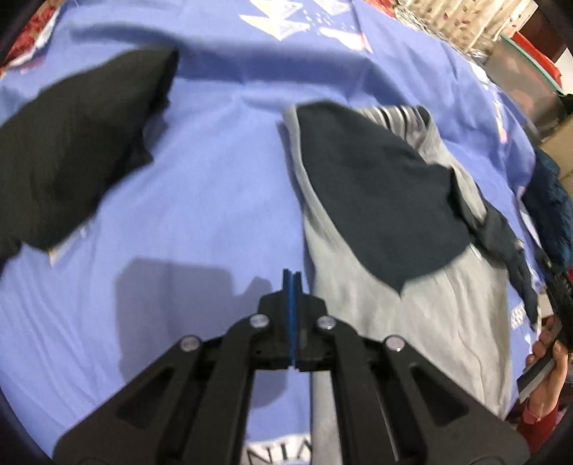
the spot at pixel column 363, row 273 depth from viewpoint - 18 cm
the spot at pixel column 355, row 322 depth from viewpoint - 16 cm
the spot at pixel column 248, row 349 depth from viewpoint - 6 cm
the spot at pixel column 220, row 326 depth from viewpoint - 14 cm
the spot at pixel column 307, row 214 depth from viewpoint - 20 cm
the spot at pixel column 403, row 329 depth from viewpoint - 17 cm
